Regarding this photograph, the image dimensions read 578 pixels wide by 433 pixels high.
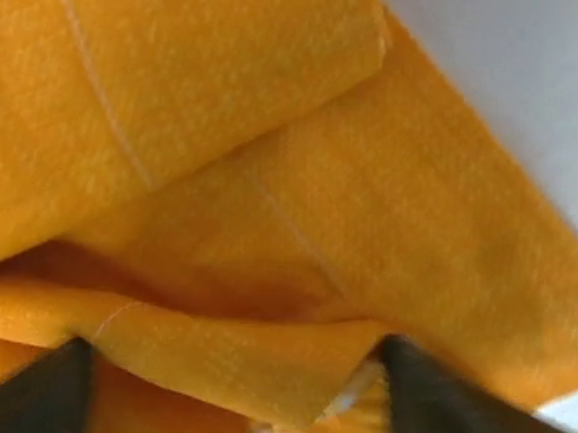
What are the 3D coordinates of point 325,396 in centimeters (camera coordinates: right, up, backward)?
(0.7, -3.6, -13.0)

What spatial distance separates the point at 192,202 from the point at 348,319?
0.04 m

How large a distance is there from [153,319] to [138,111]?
45mm

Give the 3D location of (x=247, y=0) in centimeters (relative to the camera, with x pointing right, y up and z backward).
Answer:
(-0.7, 3.5, -11.0)

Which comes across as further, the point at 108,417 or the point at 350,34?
the point at 108,417

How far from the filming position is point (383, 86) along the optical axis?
0.13 metres

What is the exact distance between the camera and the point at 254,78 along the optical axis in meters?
0.12

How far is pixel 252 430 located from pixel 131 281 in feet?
0.15

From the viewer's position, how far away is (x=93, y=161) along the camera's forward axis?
0.12 metres

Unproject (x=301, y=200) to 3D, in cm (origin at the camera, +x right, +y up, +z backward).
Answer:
(0.2, 0.3, -13.8)

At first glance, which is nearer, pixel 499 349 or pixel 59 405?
pixel 59 405

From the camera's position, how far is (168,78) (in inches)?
4.50

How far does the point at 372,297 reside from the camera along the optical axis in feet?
0.47

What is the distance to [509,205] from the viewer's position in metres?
0.13

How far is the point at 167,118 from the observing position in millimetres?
117

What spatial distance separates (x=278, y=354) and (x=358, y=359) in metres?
0.02

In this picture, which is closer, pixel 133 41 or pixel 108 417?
pixel 133 41

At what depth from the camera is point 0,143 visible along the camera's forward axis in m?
0.12

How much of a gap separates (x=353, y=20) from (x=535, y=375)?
85 mm

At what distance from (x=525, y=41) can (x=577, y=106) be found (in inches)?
0.61

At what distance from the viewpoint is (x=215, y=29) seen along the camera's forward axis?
112mm
